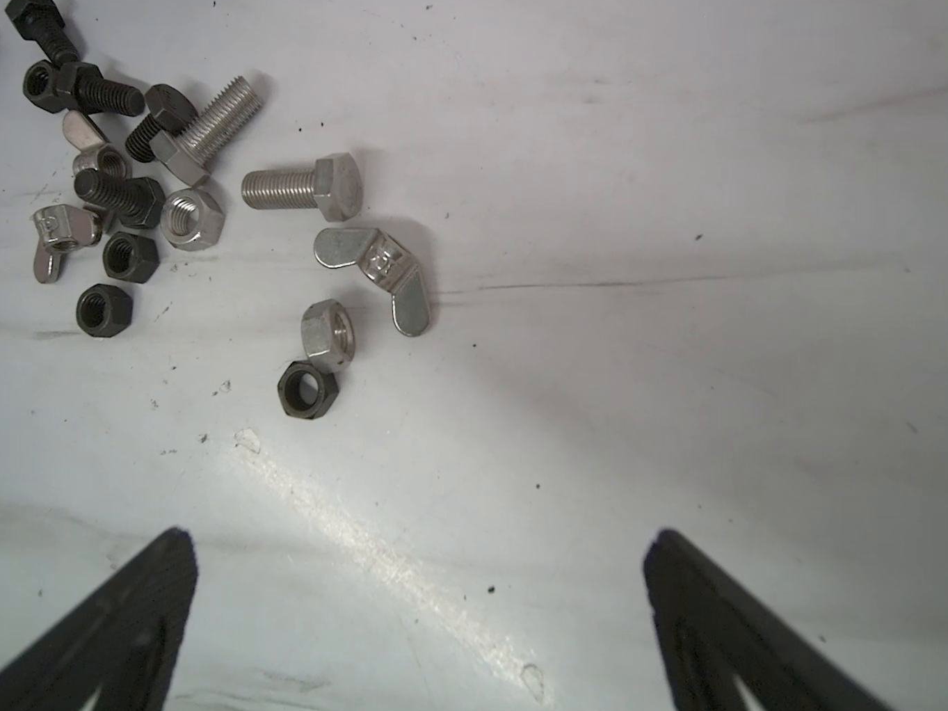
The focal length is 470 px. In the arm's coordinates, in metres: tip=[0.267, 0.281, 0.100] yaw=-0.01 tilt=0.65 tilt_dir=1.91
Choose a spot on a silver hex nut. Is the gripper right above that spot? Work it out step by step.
Silver hex nut: at (327, 332)
Going straight down, the gripper lands at: (469, 466)
Offset right in the image: about -0.049 m
Offset up in the image: about 0.048 m
Image right, in the arm's axes = (cos(yaw), sin(yaw)) = (cos(-0.01), sin(-0.01)) = (1.000, -0.010)
Image up, in the arm's axes = (-sin(yaw), cos(yaw)) = (0.010, 1.000)
Move = offset right * image right + offset up * image up = -0.049 * (1.000, -0.010) + 0.048 * (0.010, 1.000) = (-0.049, 0.048) m
Target = tip + move = (0.267, 0.281) + (-0.049, 0.048) = (0.218, 0.329) m
Length of the move = sqrt((-0.049)^2 + 0.048^2) = 0.069 m
Lined up (within 0.02 m)? 0.069 >= 0.02, so no
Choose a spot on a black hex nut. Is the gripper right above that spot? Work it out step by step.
Black hex nut: at (309, 389)
Going straight down, the gripper lands at: (469, 466)
Offset right in the image: about -0.067 m
Offset up in the image: about 0.026 m
Image right, in the arm's axes = (cos(yaw), sin(yaw)) = (cos(-0.01), sin(-0.01)) = (1.000, -0.010)
Image up, in the arm's axes = (-sin(yaw), cos(yaw)) = (0.010, 1.000)
Move = offset right * image right + offset up * image up = -0.067 * (1.000, -0.010) + 0.026 * (0.010, 1.000) = (-0.067, 0.027) m
Target = tip + move = (0.267, 0.281) + (-0.067, 0.027) = (0.200, 0.308) m
Length of the move = sqrt((-0.067)^2 + 0.027^2) = 0.072 m
Lined up (within 0.02 m)? 0.072 >= 0.02, so no
